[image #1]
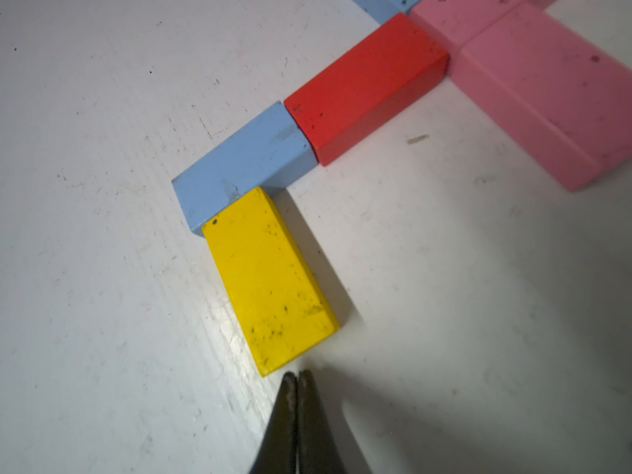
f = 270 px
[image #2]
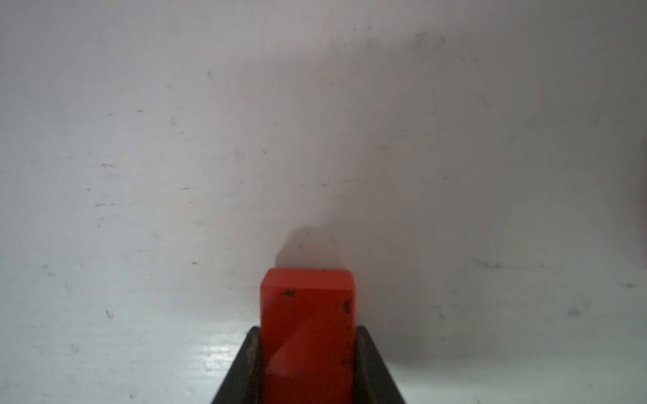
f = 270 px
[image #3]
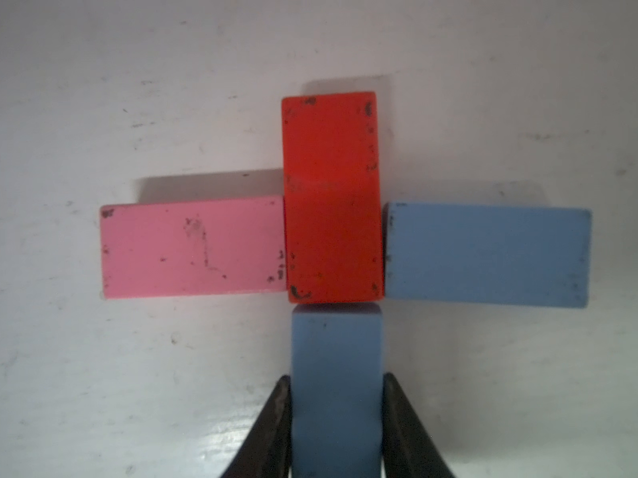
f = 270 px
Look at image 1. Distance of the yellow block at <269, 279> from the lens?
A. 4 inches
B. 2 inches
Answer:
A.
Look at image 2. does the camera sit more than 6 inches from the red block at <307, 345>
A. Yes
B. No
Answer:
B.
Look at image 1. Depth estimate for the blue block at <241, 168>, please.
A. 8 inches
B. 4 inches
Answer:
B.
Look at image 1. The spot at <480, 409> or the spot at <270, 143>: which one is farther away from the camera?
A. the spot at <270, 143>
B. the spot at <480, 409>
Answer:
A.
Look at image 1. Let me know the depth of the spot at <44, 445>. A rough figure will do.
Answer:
5 inches
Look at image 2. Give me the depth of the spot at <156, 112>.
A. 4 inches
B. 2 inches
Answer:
A.
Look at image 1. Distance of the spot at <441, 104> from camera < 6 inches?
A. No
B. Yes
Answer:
B.
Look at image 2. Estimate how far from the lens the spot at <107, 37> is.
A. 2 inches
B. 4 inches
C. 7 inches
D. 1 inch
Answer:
B.
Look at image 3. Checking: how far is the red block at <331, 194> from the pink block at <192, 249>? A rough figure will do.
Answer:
2 inches
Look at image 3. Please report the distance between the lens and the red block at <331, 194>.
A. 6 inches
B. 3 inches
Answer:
B.
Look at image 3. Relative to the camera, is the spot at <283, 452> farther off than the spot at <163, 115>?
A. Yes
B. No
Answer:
B.
